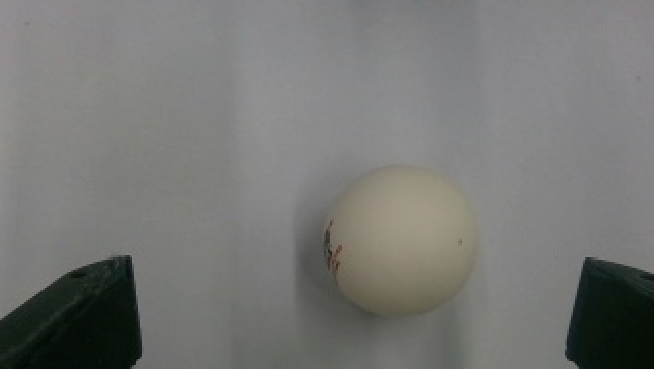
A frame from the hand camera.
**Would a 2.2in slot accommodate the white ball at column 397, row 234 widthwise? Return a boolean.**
true

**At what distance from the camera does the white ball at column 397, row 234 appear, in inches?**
4.1in

